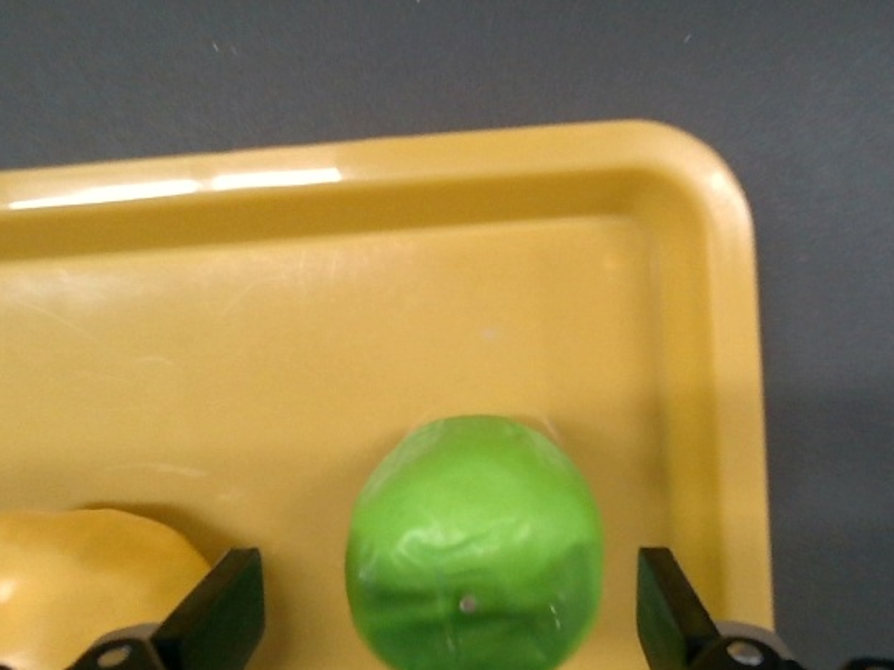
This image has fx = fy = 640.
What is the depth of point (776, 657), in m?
0.103
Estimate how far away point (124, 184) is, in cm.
18.7
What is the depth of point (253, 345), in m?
0.219
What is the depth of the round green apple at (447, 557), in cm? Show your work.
Actual span ~ 6.5 cm
Edges: (347, 557), (601, 557)
Span in the image = 601 - 347 = 254 px
Distance = focal length * actual span / span in the image = 640 * 6.5 / 254 = 16.4 cm
